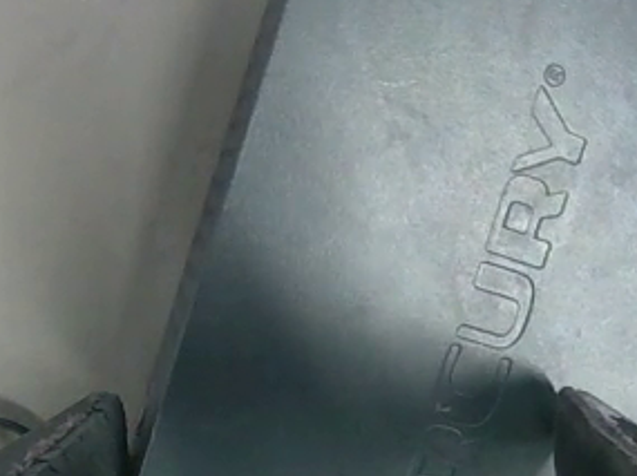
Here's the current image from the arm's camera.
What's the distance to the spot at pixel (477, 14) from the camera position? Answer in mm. 139 millimetres from the camera.
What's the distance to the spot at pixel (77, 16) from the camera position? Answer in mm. 153 millimetres from the camera.
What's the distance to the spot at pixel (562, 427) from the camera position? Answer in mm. 140 millimetres from the camera.
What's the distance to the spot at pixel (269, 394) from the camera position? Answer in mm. 139 millimetres from the camera.
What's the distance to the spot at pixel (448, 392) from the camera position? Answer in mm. 146 millimetres from the camera.
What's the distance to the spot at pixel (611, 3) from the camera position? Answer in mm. 144 millimetres from the camera.
